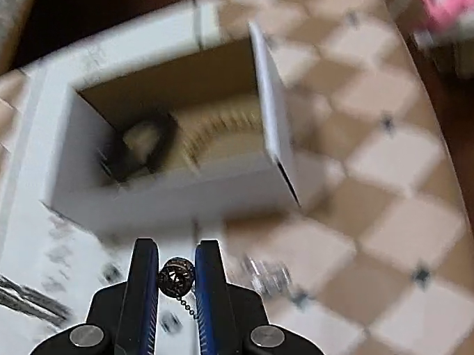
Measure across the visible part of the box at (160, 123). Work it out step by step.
True size ≈ 13.7 cm
Opposite edges: (150, 66), (179, 224)
Size in pixels = √((179 − 150)² + (224 − 66)²) = 161 px
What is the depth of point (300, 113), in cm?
34.5
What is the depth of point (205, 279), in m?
0.10
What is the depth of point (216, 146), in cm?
36.4
